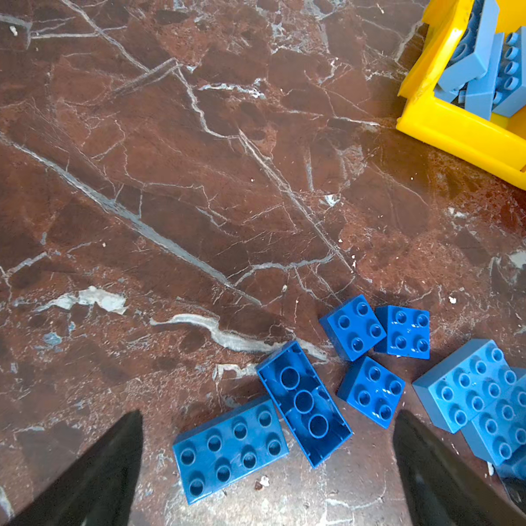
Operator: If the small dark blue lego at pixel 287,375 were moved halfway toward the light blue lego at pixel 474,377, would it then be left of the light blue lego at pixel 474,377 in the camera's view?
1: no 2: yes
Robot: 2
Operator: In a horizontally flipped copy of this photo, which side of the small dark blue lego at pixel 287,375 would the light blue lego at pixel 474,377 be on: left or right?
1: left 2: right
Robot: 1
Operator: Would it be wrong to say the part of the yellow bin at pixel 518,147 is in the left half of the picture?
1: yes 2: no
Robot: 1
